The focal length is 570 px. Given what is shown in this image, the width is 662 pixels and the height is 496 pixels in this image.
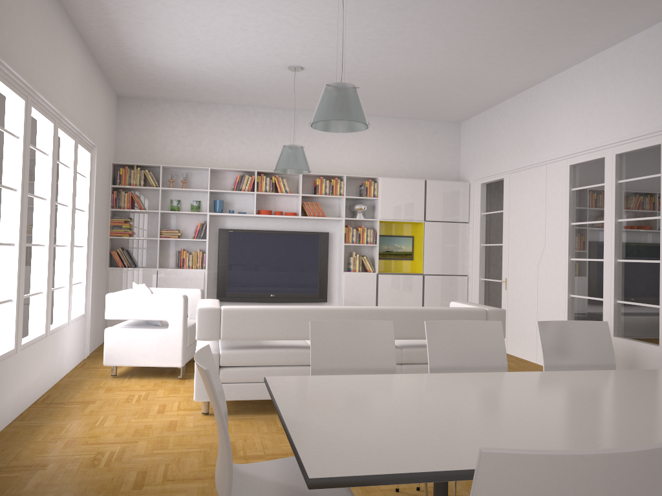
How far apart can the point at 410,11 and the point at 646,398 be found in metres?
3.93

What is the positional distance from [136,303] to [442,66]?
4.28 metres

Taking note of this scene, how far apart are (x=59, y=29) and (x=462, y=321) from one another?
4.35 meters

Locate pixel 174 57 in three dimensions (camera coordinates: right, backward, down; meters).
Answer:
(-1.80, -6.58, -2.06)

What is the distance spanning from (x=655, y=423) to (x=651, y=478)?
99 cm

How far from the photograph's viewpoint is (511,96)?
308 inches

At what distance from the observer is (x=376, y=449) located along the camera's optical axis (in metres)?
1.69

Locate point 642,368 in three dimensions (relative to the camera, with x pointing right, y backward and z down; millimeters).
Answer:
(2908, -5343, 1236)

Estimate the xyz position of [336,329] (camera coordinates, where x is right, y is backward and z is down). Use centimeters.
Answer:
(3, -315, 51)

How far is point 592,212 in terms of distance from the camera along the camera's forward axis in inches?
244

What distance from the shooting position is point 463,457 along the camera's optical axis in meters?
1.64

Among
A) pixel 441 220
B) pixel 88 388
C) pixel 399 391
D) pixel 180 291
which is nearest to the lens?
pixel 399 391

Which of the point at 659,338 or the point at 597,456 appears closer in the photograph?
the point at 597,456

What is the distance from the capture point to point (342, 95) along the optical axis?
13.7ft

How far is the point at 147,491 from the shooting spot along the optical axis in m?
3.06

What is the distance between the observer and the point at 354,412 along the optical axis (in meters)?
2.08

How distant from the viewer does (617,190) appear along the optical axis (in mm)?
5798

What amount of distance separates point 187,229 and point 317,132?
98.5 inches

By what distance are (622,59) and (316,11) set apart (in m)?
3.11

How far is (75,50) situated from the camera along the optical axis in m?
5.76

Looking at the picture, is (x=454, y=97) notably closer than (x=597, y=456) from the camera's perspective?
No

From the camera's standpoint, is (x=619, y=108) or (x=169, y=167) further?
(x=169, y=167)

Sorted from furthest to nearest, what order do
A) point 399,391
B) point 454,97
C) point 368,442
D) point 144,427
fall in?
point 454,97 > point 144,427 > point 399,391 > point 368,442
